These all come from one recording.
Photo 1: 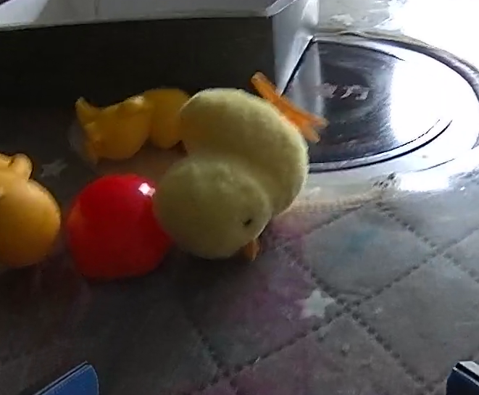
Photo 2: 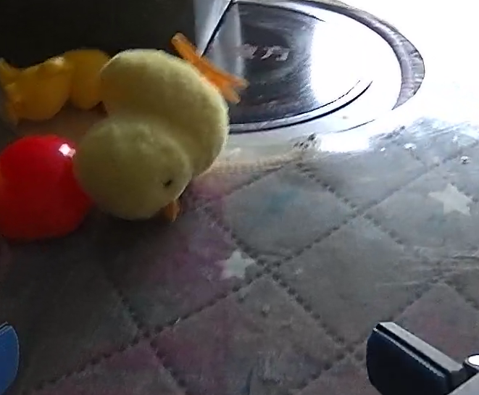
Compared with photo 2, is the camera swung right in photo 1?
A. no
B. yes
A
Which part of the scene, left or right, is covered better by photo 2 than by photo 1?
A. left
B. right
B
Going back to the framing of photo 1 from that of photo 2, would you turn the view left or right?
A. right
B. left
B
